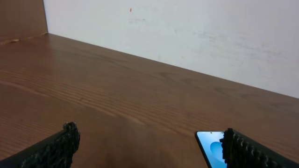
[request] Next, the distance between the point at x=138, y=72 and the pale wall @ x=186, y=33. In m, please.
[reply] 0.227 m.
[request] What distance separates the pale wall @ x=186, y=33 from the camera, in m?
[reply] 0.548 m.
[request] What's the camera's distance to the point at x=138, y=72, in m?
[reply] 0.516 m.
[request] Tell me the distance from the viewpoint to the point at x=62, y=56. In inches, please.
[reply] 19.8 in.
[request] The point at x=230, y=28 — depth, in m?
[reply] 0.516 m.
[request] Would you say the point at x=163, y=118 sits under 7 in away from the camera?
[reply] No.
